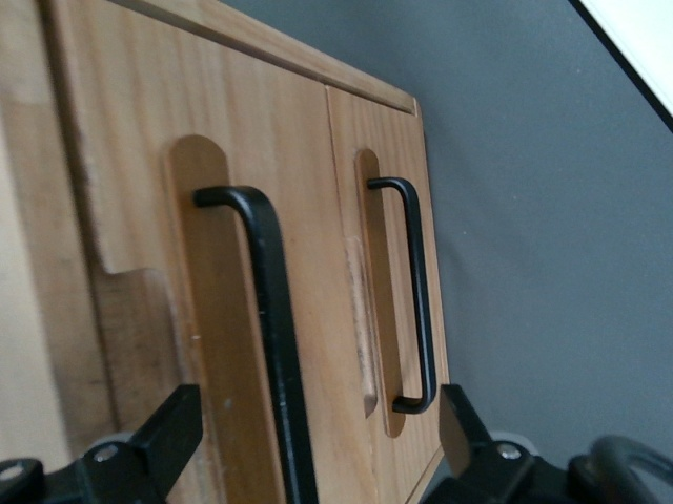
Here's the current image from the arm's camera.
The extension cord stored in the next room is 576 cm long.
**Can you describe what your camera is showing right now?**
I'm looking closely at a piece of furniture with light brown fronts, each fitted with a curved black handle over a rounded tan strip. Behind it is a plain grey-blue surface, with a bright white area in the top right corner. Dark gripper parts show at the bottom left and bottom right.

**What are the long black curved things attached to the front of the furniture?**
They are pull handles.

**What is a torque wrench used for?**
It is used to tighten bolts or nuts to a specific torque.

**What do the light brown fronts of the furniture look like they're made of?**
Wood, or a wood-grain finish

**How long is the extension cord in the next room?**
576 cm

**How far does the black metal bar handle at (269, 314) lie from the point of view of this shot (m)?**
0.139 metres

